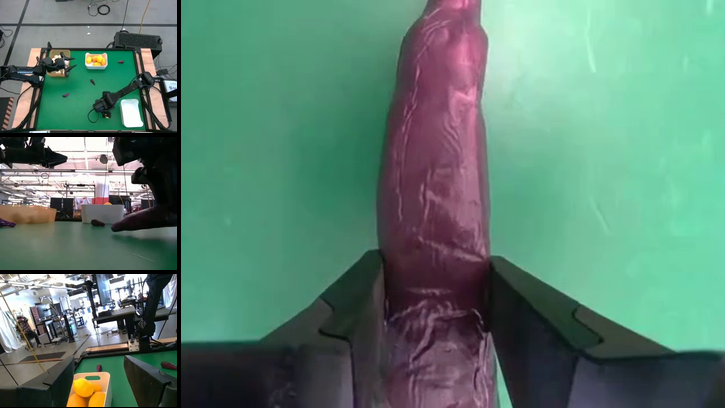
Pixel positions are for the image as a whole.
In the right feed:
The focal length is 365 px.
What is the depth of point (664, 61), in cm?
11.8
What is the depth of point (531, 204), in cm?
13.6
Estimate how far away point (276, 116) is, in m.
0.129
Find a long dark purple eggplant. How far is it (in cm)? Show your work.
Position in the image: (432, 170)
Opposite edges: (377, 205), (487, 203)
Apparent size = sqrt((487 - 377)**2 + (205 - 203)**2) = 110 px
Physical size ~ 2.9 cm
Depth = focal length * physical size / apparent size = 365 * 2.9 / 110 = 9.6 cm
